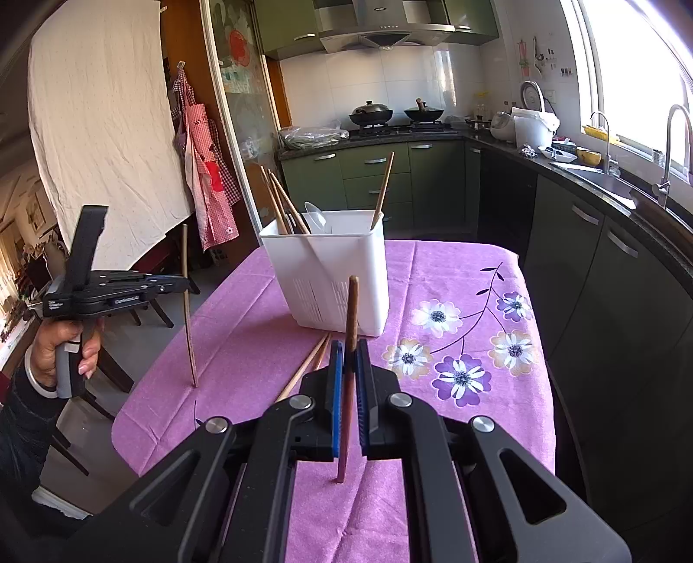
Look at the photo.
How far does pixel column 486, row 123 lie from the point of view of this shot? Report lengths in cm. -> 154.2
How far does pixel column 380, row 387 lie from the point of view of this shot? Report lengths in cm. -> 9.2
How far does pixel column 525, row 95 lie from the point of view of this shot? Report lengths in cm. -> 102.8
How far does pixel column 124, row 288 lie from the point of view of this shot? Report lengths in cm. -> 19.0
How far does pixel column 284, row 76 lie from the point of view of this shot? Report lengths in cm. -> 170.3
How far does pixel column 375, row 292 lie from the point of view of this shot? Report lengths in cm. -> 30.8
